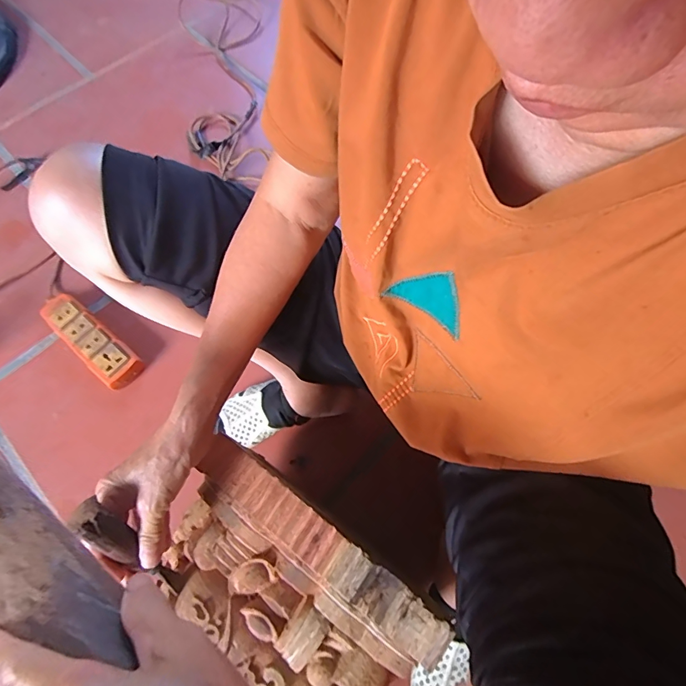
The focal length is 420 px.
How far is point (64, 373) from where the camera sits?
697mm

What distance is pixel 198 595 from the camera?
0.40 metres

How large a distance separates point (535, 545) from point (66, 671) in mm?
277

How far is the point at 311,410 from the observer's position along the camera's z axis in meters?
0.59

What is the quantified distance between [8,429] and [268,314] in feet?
1.81

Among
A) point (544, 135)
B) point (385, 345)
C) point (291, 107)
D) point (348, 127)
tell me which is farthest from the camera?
point (385, 345)

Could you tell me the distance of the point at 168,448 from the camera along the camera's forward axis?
35.5 centimetres

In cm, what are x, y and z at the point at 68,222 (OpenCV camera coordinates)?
(-23.7, -10.4, 36.2)

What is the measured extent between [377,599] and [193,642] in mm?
242

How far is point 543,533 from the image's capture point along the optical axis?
0.30 metres

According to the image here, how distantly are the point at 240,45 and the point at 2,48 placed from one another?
1.794 ft

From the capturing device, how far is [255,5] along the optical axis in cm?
105.8

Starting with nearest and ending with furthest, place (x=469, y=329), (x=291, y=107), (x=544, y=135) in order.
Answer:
(x=544, y=135), (x=291, y=107), (x=469, y=329)

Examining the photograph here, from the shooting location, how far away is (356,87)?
0.22 m

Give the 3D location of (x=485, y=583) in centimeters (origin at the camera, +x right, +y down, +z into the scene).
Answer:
(10.0, 16.9, 29.5)

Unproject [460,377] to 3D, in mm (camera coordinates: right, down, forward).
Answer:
(92, 27, 329)

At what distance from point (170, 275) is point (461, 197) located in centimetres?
26.2

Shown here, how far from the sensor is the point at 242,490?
1.360ft

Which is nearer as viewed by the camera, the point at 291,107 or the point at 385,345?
the point at 291,107

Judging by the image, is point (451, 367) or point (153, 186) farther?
point (153, 186)

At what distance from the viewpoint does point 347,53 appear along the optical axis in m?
0.21

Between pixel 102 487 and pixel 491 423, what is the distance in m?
0.32

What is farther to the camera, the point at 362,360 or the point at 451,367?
the point at 362,360
